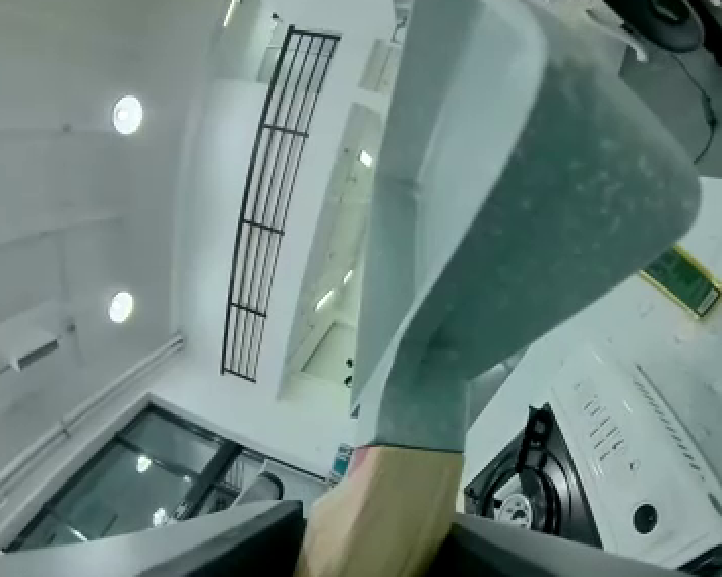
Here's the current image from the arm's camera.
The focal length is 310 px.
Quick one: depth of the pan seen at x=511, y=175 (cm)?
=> 8 centimeters
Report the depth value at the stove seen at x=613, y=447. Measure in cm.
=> 21 centimeters
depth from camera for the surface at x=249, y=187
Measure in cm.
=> 476 centimeters
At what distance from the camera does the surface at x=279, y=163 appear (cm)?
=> 460 centimeters
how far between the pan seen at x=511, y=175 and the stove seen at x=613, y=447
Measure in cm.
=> 28 centimeters
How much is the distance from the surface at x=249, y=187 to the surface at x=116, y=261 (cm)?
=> 270 centimeters
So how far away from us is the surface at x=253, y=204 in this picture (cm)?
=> 483 centimeters
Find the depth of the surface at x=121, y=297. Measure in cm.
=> 416 centimeters
